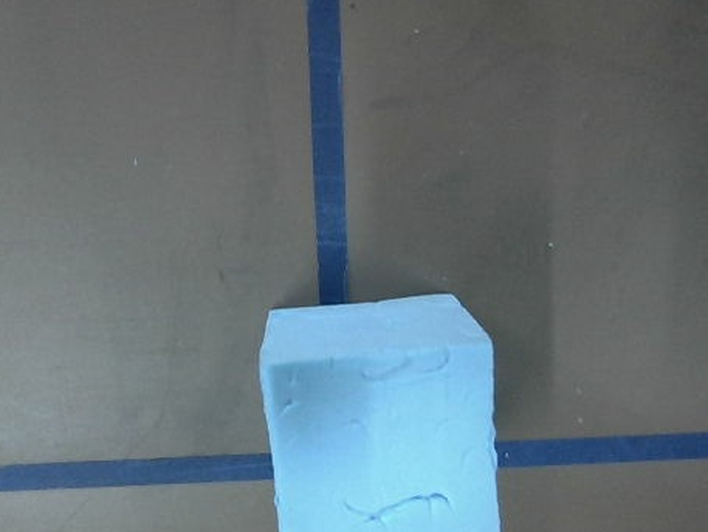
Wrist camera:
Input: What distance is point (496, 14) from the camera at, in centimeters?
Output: 21.9 centimeters.
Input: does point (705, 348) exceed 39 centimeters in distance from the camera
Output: No.
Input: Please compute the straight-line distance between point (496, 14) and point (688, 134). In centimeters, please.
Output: 7.1 centimeters.
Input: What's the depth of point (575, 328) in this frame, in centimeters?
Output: 23.9 centimeters.
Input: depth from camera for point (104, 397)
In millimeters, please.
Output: 233 millimeters.
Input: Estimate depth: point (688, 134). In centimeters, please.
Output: 22.9 centimeters.
